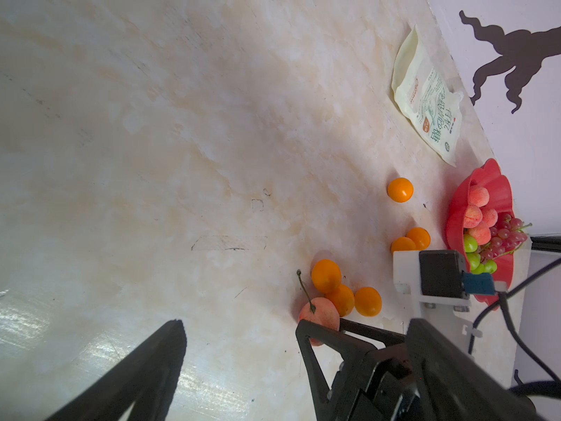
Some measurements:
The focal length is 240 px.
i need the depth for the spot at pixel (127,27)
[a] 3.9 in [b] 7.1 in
b

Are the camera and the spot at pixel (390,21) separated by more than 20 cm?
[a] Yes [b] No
a

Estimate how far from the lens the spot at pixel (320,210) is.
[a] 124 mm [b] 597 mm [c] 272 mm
c

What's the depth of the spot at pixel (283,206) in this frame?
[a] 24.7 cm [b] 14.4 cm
a

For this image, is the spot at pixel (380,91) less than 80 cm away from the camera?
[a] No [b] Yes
b

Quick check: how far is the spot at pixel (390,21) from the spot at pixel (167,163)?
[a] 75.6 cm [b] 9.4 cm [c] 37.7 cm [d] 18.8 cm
c

